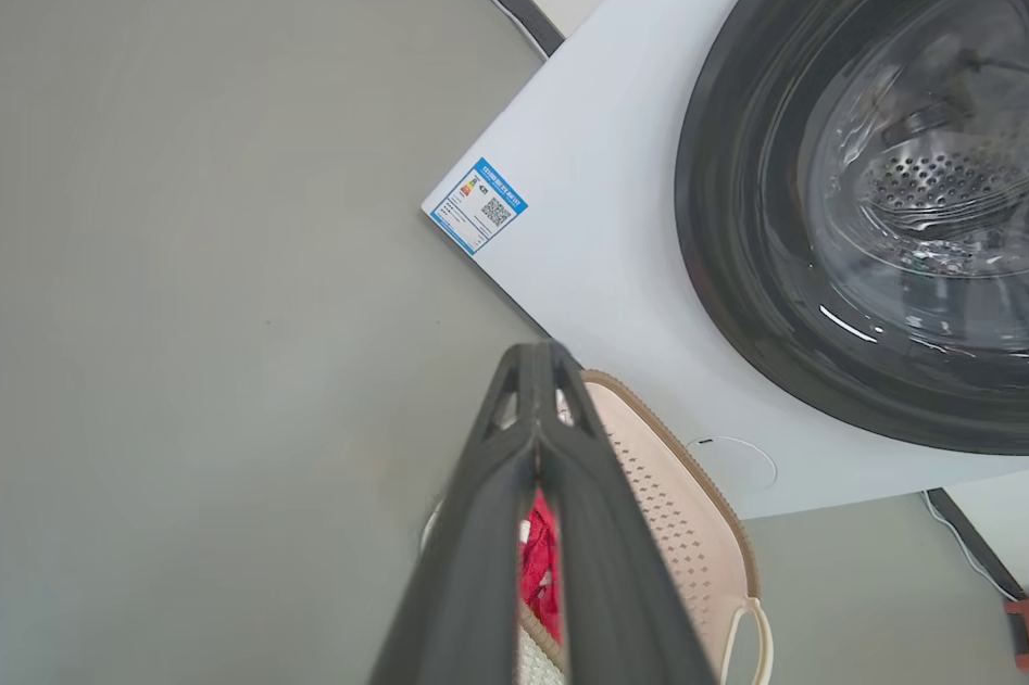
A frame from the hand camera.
Does the blue-bordered label located at (481, 205) stretch wider than 3 cm? Reply YES or NO. Answer: YES
From where this photo was taken, how far away is the white washing machine located at (848, 194)? In centimetres, please. Answer: approx. 45.5 cm
Quick one: depth of the blue-bordered label located at (481, 205)? In centimetres, please. Answer: approx. 58.4 cm
